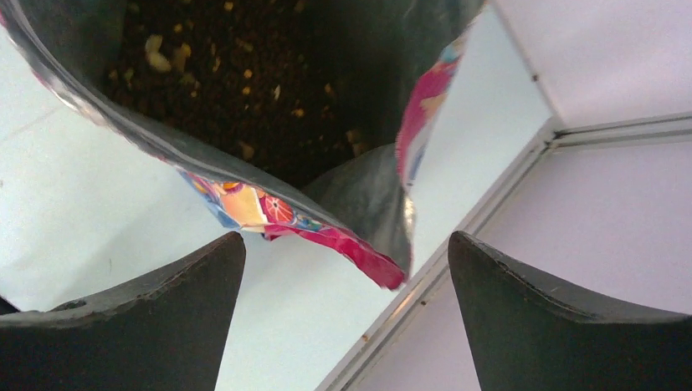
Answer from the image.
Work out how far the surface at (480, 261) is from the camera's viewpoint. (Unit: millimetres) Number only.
113
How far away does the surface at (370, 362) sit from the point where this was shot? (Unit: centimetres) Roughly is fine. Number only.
50
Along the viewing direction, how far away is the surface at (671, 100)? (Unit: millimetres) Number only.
508
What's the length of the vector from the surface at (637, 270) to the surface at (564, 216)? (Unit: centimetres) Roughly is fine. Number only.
14
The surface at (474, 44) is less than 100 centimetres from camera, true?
Yes
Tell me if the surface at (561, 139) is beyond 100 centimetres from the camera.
No
